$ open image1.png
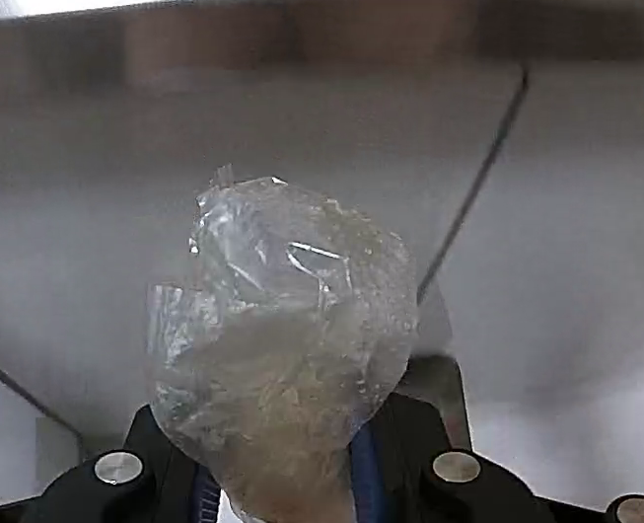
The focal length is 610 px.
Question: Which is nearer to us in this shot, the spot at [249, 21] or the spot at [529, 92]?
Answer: It's the spot at [249, 21].

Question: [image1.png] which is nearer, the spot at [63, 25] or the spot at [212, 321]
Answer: Going with the spot at [212, 321].

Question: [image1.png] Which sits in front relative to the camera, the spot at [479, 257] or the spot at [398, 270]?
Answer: That would be the spot at [398, 270].

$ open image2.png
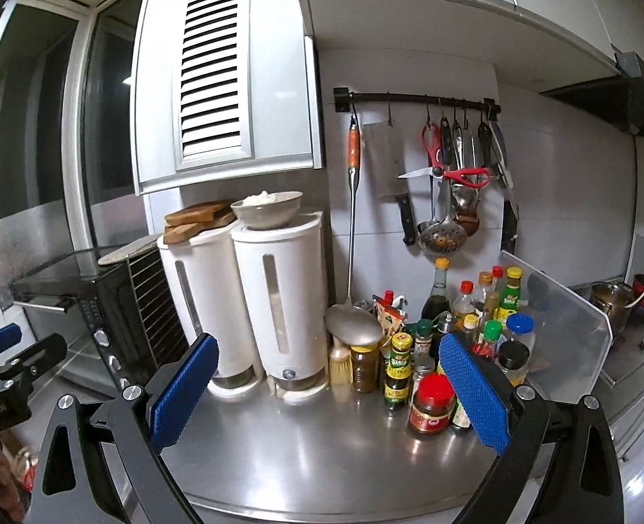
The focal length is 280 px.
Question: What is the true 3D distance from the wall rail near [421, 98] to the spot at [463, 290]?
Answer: roughly 436 millimeters

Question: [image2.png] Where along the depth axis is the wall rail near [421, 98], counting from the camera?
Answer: Close to 490 millimeters.

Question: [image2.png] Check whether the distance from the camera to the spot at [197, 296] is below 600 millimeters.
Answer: yes

